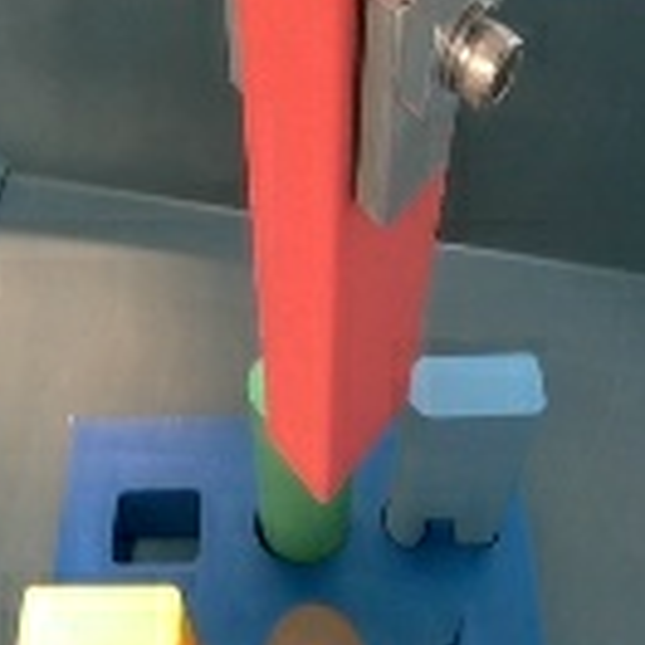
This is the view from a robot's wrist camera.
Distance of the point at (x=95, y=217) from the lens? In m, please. 0.513 meters
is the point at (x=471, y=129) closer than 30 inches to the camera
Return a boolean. true
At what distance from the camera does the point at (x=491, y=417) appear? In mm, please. 292 millimeters
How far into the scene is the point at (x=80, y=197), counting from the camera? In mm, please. 521 millimeters
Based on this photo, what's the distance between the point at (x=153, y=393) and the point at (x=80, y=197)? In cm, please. 13.2 centimeters
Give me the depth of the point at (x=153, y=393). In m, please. 0.461 meters
